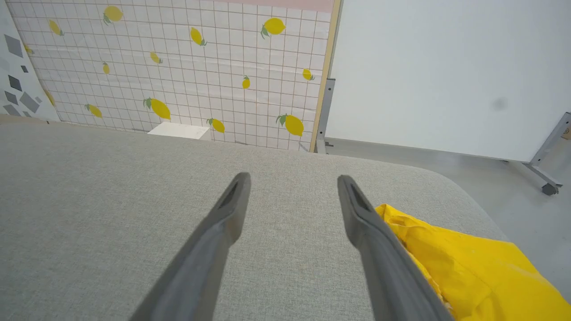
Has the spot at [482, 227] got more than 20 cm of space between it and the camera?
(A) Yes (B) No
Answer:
A
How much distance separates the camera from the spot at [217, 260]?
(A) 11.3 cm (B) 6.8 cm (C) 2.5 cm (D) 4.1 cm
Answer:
B
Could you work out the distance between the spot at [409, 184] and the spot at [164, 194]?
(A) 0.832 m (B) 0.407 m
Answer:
B
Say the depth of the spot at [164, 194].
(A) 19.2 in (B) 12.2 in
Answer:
B
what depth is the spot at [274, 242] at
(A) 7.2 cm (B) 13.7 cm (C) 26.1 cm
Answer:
C
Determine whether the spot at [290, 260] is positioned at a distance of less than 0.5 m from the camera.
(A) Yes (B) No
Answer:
A
